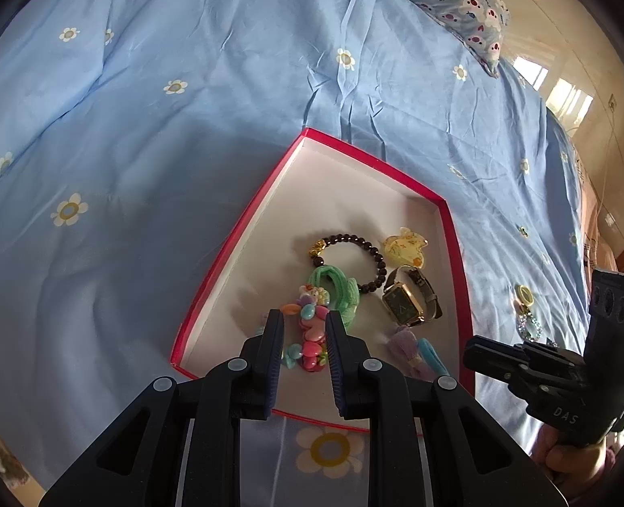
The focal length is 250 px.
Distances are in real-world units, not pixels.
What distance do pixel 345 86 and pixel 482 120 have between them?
15.18 inches

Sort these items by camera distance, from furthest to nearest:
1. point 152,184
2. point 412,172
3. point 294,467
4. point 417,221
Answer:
1. point 412,172
2. point 417,221
3. point 152,184
4. point 294,467

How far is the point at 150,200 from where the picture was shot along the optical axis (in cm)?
20.3

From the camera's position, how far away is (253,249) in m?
0.186

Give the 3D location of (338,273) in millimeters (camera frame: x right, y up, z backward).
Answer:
(20, -15, -182)

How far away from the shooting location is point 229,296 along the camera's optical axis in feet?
0.517

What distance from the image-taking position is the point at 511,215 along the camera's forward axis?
455mm

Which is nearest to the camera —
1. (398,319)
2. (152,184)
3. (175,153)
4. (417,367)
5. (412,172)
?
(417,367)

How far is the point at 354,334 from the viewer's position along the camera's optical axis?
0.172 meters

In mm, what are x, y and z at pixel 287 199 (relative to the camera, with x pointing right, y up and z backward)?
(-23, 51, -231)

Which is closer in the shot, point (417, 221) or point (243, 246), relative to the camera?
point (243, 246)

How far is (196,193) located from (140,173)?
3.21 inches

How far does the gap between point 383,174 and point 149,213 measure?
0.274 m

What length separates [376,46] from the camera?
0.377 meters

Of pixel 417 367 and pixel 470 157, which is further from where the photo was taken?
pixel 470 157

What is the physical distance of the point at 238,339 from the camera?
14.3 cm

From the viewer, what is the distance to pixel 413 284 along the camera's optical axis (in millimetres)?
224

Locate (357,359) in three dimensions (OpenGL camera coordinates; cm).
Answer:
(1.6, -3.8, -8.2)

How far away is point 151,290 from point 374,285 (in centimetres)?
17.6

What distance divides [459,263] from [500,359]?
131 mm

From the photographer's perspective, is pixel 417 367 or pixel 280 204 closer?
pixel 417 367

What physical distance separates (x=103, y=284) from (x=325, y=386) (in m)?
0.183

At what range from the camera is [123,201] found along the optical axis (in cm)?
19.3
